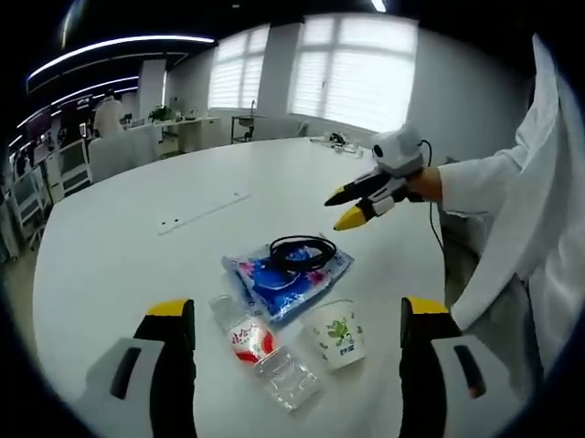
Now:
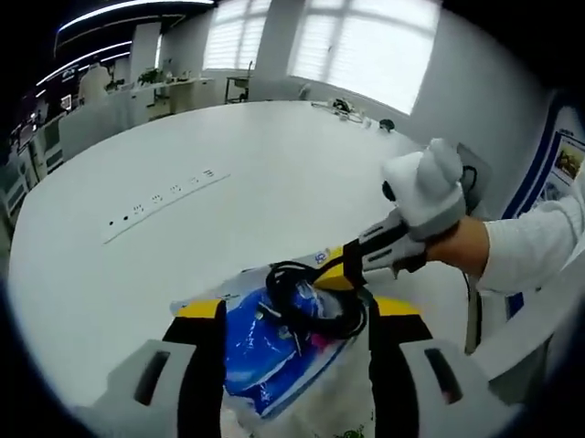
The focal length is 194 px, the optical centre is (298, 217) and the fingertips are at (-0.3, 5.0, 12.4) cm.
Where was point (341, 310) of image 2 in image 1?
[320, 252]
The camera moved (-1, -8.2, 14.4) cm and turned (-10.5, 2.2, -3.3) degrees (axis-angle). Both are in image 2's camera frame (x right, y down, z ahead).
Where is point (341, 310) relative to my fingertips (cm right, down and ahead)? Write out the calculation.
Same point in image 1: (320, 252)
Lens distortion: too large to triangulate
Depth ≈ 18.8 cm
Right of the camera ≈ 4.7 cm
Down from the camera ≈ 10.1 cm
From the fingertips = (right, down, depth) − fingertips = (4.7, 10.1, 18.8) − (-0.3, 5.0, 12.4) = (5.0, 5.1, 6.4) cm
Between the fingers? no
